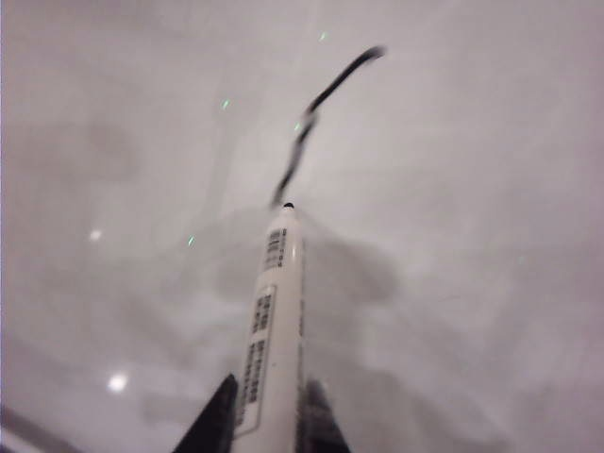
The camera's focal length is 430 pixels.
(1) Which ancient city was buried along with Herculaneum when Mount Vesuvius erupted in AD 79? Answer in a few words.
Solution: Pompeii
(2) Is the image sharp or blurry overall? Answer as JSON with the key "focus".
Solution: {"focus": "blurry"}
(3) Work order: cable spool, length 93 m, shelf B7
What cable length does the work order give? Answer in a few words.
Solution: 93 m
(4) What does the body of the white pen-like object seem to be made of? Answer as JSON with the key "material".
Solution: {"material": "plastic"}
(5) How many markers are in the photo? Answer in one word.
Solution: One
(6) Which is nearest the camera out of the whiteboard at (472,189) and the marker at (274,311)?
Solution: The marker is closer to the camera.
